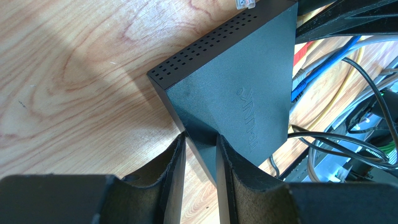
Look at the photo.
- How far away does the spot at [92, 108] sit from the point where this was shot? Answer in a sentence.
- The depth is 0.109 metres.
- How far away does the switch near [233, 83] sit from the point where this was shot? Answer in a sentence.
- The depth is 0.131 metres.
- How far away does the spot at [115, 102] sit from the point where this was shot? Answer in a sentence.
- The depth is 0.115 metres.
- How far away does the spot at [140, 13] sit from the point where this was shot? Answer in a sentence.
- The depth is 0.098 metres.
